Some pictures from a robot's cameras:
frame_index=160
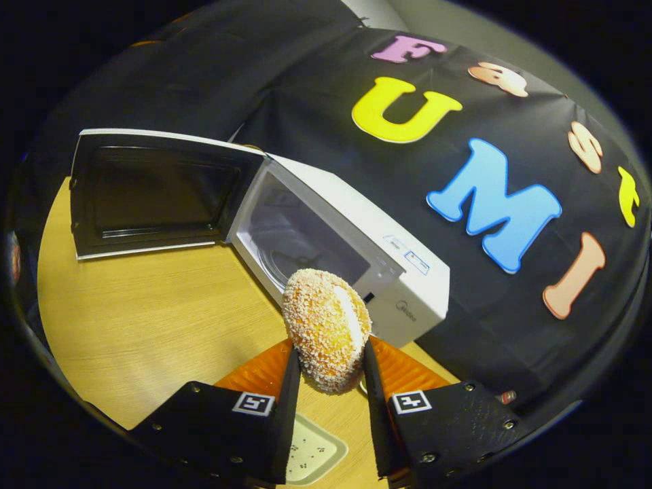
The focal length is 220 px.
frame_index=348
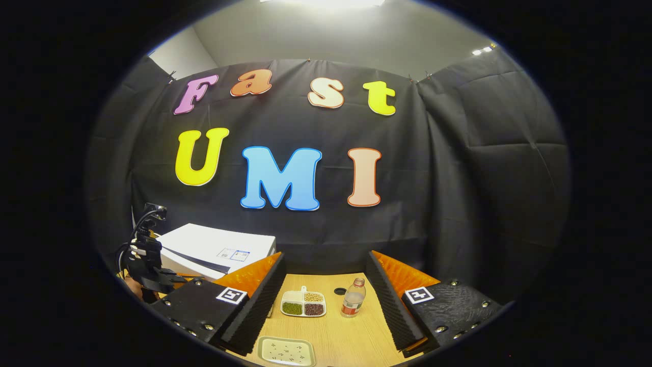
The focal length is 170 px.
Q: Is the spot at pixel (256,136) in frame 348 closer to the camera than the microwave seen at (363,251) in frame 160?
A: nope
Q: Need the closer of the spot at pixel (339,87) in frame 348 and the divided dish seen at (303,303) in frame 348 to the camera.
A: the divided dish seen at (303,303) in frame 348
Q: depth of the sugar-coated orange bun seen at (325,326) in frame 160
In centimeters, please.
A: 12.1 cm
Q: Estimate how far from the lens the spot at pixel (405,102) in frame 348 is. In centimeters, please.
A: 72.1 cm
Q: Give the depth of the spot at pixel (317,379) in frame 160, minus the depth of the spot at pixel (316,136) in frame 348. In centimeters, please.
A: -55.3 cm
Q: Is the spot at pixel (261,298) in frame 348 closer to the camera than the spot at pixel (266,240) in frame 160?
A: yep
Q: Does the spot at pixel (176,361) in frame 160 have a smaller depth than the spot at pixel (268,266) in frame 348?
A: nope
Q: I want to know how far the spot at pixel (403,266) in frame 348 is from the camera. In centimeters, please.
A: 10.7 cm
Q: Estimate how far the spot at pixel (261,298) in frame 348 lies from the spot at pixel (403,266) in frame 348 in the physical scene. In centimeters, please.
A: 10.8 cm
